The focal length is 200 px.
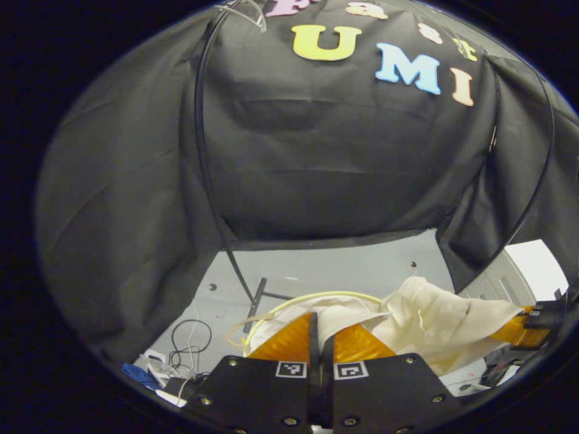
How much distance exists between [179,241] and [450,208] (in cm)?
176.2

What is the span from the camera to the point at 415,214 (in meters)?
1.115

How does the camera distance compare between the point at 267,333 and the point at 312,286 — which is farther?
the point at 312,286

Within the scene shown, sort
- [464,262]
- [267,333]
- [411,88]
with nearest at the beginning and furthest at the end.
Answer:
[267,333]
[411,88]
[464,262]

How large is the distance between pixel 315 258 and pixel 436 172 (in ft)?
3.174

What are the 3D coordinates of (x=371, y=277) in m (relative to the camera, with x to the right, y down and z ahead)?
(0.462, 0.398, 0.981)

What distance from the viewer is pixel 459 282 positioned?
33.53 inches

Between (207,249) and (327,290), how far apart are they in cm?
74.5

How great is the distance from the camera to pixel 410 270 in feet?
3.274

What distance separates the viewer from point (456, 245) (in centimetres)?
101.4

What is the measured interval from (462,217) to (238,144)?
1572mm

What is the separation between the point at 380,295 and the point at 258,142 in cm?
109.2

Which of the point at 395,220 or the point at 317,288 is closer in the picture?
the point at 317,288

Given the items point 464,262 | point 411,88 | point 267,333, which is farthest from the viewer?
point 464,262

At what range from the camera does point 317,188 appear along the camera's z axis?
1.002m

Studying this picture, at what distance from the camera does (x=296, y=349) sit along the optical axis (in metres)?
0.084

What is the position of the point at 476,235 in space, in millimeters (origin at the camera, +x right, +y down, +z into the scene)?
(1233, 141, 825)

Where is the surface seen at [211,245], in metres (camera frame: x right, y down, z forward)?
(-0.483, 0.189, 1.105)

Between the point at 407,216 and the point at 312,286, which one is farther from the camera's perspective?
the point at 407,216

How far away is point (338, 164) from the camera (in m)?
0.912

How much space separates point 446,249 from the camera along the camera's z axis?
1.081 metres

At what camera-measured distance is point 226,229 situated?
3.877 feet

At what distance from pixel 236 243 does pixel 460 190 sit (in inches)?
63.67
